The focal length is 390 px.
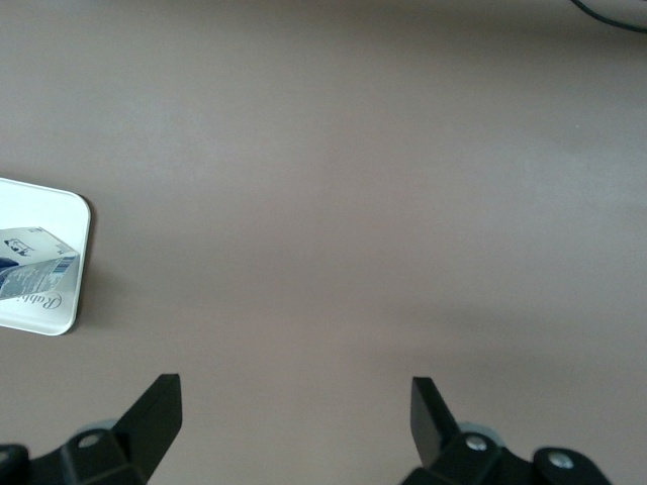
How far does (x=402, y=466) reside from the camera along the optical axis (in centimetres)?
61.1

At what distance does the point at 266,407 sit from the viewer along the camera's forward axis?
605 mm

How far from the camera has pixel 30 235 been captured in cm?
54.6

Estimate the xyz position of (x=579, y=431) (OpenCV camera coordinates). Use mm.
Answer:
(394, 292, 602)

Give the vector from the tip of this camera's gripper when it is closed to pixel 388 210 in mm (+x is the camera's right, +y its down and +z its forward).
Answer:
(103, -109, 411)

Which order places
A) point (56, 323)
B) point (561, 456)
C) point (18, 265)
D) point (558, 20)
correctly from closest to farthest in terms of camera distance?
point (561, 456) < point (18, 265) < point (558, 20) < point (56, 323)

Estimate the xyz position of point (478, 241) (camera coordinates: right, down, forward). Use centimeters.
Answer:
(22.6, -0.3, 57.8)

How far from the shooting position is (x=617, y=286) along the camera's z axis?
1.908 feet

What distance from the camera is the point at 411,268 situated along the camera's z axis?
22.92 inches

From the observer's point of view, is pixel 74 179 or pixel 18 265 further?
pixel 74 179

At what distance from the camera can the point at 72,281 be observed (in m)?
0.580

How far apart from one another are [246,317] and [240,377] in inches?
3.74

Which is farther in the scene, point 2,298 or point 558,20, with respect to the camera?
point 558,20

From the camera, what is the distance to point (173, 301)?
0.591 meters

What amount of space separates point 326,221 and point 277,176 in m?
0.097

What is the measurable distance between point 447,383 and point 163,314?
1.465ft

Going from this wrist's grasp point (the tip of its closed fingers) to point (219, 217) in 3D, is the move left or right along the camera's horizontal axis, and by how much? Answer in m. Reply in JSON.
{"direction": "left", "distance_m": 0.146}

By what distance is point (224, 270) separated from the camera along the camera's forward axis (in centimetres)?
58.5

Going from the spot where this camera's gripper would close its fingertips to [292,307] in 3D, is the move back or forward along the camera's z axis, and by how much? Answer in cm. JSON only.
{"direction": "forward", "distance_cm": 42.6}

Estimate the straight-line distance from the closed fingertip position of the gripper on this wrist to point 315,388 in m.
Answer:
0.466

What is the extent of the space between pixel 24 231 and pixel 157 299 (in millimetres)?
202

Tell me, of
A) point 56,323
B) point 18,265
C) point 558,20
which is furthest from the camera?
point 56,323

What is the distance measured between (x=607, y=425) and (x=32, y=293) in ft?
2.866

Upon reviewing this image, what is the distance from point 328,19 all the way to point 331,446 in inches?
25.10

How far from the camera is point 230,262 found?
584 mm

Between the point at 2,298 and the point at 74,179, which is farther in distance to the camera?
the point at 74,179

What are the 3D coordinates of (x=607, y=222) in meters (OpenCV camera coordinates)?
(0.416, -0.032, 0.573)
